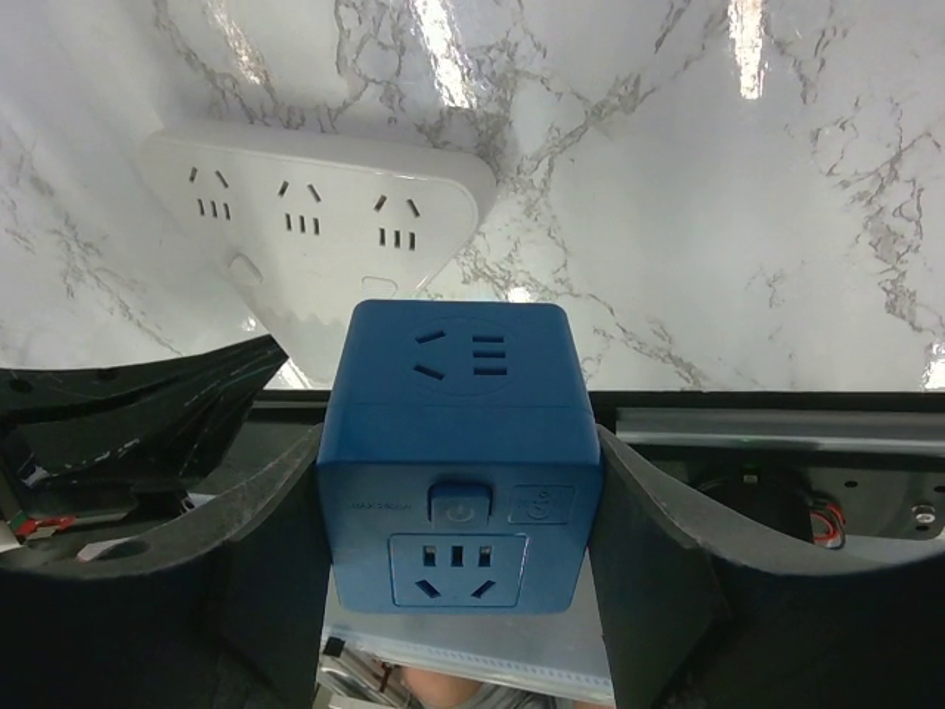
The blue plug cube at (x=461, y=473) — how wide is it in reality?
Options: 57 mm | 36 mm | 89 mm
57 mm
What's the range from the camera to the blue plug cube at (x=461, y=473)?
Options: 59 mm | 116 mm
116 mm
